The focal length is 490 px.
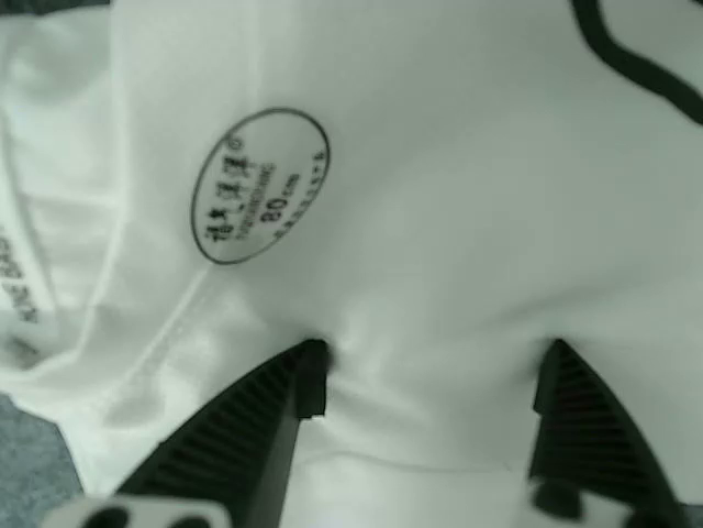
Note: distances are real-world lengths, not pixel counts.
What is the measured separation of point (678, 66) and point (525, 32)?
0.030m

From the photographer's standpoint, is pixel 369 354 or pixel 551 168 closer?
pixel 551 168

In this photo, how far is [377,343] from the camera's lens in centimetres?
12.5

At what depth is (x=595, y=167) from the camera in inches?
3.93

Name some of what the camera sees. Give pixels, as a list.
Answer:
- round printed label (258, 187)
- white shirt (439, 220)

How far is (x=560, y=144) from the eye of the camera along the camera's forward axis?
0.327 ft

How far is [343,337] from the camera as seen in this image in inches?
4.89

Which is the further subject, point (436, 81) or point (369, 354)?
point (369, 354)

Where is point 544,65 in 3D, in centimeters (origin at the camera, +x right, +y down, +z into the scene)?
(3.6, -3.7, 9.3)

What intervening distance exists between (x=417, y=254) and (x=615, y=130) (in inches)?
1.83

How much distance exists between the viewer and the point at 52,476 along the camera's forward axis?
0.423 feet

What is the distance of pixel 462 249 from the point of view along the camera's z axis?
11.2 cm

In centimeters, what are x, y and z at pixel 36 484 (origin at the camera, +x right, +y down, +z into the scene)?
(-8.2, 5.8, 13.0)

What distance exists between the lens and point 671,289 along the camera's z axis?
0.114 meters

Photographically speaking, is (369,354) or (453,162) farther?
(369,354)

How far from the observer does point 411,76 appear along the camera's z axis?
0.092m

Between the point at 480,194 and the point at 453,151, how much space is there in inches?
0.45

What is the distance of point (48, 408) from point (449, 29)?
12.3 centimetres
